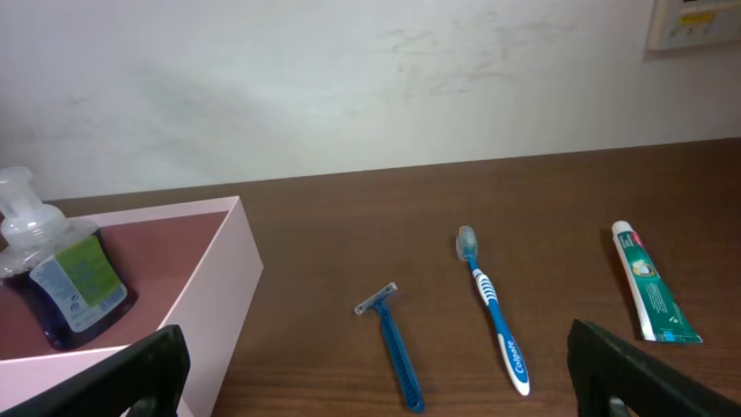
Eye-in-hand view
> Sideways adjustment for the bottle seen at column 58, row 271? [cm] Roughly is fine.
Left: 27 centimetres.
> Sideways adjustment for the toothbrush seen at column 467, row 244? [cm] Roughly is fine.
Right: 10 centimetres.
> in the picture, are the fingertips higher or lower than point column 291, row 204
Lower.
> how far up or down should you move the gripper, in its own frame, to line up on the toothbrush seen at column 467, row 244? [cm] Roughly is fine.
Down: 12 centimetres.
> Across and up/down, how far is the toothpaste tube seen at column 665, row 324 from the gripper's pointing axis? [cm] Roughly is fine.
Right: 22 centimetres, then down: 12 centimetres.
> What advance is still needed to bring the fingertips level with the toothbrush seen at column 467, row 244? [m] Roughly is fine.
~0.26 metres.
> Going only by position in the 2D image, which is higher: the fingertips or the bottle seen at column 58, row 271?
The bottle seen at column 58, row 271.
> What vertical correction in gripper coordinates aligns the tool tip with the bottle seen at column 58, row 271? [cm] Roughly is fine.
Down: 12 centimetres.
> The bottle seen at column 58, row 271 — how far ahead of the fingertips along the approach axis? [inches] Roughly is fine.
~8 inches.
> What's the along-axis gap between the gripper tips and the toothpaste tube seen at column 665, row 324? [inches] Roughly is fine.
~6 inches.
